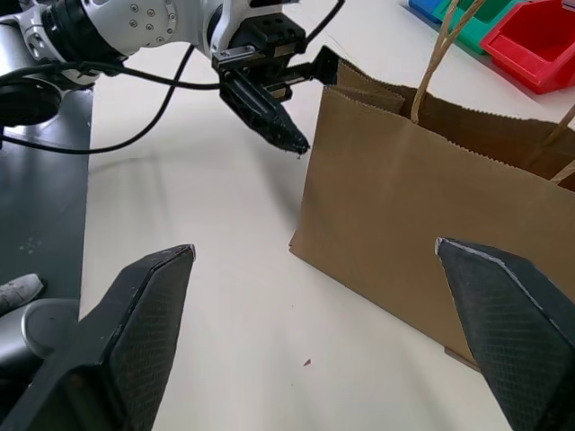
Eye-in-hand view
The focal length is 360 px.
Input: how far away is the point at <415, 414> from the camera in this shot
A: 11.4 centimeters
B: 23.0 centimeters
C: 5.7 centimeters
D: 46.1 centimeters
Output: B
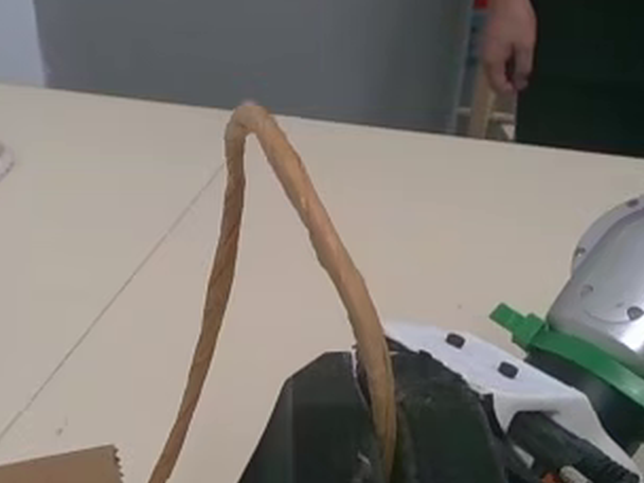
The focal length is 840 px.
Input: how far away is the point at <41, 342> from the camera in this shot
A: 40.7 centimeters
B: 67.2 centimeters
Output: A
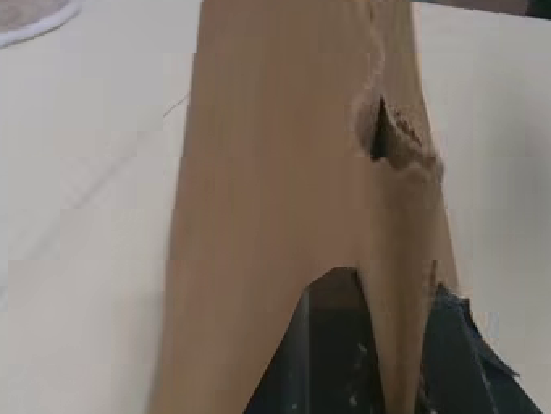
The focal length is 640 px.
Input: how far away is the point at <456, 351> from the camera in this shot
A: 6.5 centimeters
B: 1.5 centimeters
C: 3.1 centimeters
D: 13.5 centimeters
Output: A
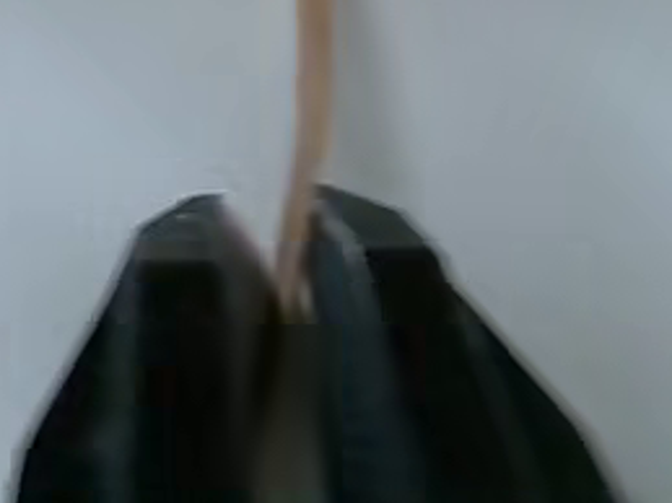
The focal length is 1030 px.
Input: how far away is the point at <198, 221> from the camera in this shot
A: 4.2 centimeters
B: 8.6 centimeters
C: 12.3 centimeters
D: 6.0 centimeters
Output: B
